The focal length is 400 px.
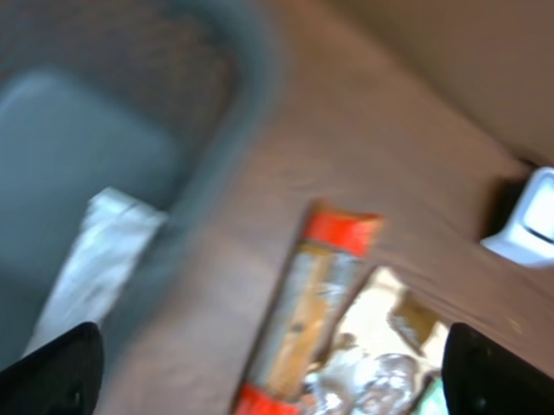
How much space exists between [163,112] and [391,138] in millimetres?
328

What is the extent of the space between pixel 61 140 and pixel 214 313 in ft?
0.888

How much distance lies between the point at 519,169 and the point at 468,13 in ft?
0.897

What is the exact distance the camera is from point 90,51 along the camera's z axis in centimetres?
41.1

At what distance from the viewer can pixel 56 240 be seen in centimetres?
42.5

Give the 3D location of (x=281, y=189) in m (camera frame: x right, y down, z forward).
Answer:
(0.005, -0.023, 0.526)

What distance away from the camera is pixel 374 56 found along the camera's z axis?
597 mm

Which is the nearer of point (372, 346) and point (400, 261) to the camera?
point (372, 346)

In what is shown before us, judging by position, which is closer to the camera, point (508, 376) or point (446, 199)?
point (508, 376)

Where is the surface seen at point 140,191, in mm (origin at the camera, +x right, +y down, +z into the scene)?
(-159, -19, 454)

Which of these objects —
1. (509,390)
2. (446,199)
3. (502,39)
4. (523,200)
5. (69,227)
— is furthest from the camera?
(446,199)

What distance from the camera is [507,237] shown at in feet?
1.781

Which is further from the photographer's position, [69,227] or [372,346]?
[372,346]

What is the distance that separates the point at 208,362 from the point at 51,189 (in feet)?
0.881

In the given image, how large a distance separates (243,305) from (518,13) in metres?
0.474

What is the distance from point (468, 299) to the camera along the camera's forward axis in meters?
0.575

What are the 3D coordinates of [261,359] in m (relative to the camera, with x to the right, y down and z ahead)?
(-0.018, 0.177, 0.458)

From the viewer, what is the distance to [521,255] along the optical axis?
1.871ft

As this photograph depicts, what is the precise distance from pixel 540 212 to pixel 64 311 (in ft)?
1.958

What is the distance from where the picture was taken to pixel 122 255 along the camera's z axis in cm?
41.6

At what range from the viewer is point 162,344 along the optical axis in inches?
18.10

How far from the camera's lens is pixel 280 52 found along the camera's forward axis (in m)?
0.556

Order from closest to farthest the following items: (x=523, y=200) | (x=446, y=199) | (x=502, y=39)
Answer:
1. (x=502, y=39)
2. (x=523, y=200)
3. (x=446, y=199)
